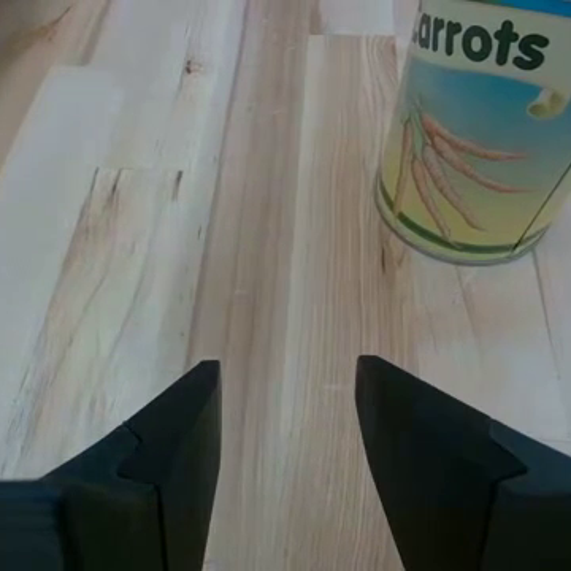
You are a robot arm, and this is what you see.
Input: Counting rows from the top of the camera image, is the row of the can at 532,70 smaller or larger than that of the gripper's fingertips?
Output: smaller
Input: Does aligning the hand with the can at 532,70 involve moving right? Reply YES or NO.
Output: YES
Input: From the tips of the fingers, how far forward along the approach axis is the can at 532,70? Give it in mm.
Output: 39
